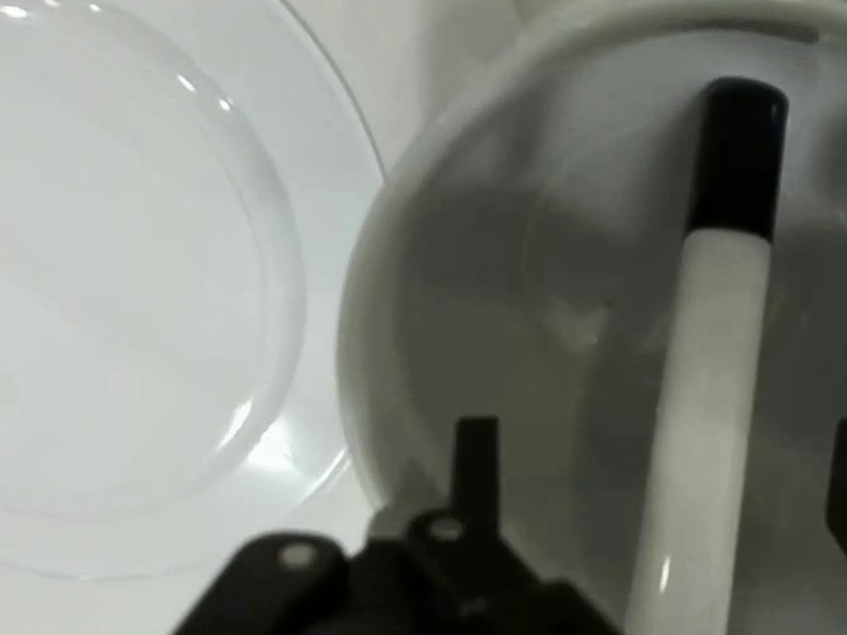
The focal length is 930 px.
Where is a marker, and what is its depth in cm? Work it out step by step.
Pixel: (713, 339)
Endpoints: (664, 370), (756, 381)
Span in the image = sqrt((756 - 664)**2 + (381 - 370)**2) = 93 px
True span ~ 1.7 cm
Depth = focal length * true span / span in the image = 930 * 1.7 / 93 = 17.0 cm
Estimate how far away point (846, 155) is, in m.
0.195
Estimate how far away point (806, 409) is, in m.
0.223
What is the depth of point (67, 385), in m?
0.251
